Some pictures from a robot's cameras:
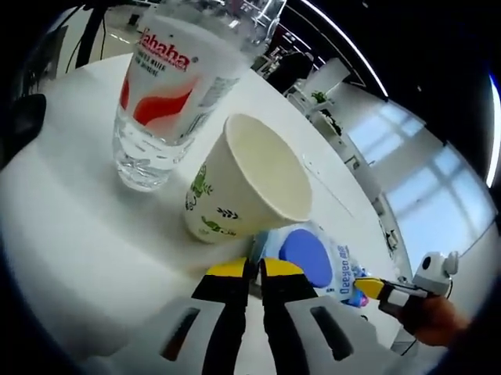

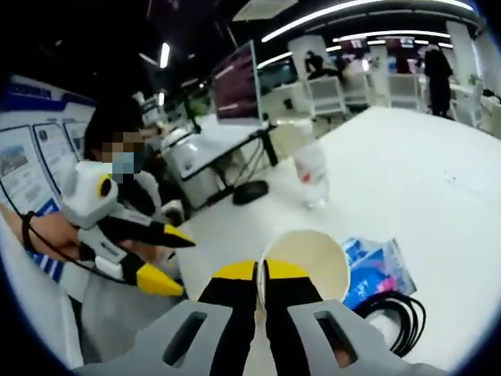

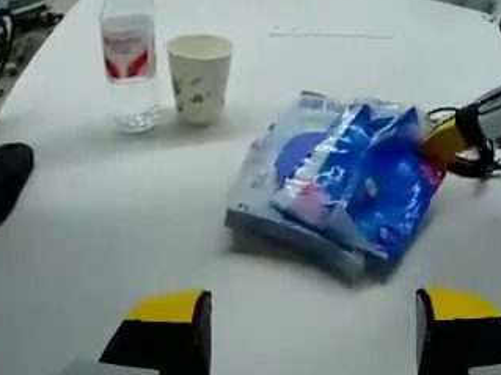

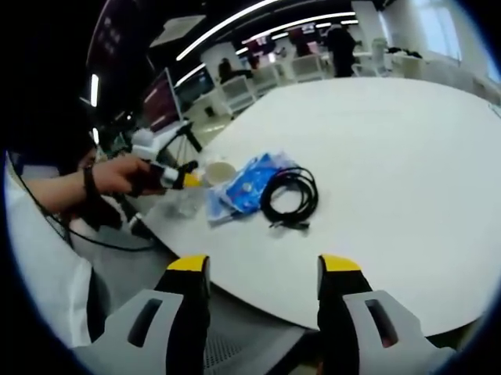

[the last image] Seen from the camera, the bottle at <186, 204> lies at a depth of 419 mm.
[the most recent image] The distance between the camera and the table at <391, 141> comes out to 290 mm.
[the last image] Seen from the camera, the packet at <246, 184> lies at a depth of 335 mm.
